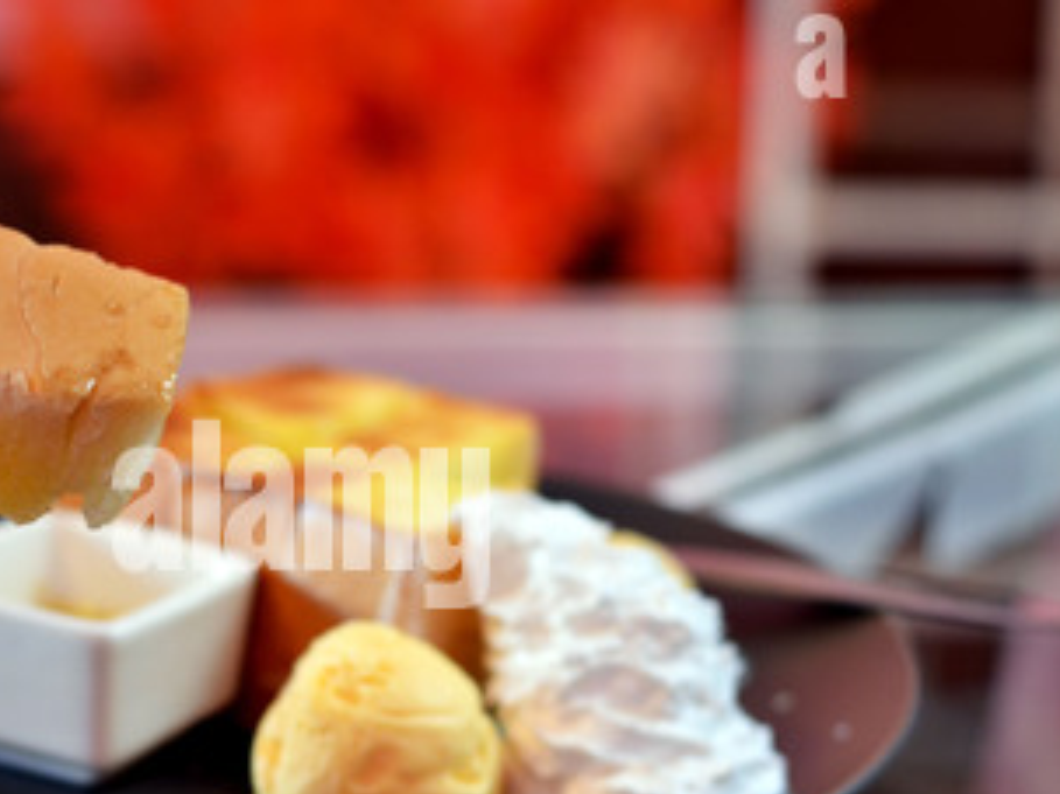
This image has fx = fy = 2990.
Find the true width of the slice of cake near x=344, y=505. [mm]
88 millimeters
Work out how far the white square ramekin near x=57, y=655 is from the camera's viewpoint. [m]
0.614 meters
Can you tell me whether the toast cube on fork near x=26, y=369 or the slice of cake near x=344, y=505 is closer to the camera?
the toast cube on fork
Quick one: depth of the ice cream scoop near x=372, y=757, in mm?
577 millimeters
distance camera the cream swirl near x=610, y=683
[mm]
602 millimeters
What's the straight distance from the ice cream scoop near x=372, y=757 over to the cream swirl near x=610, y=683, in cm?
5.6 centimeters
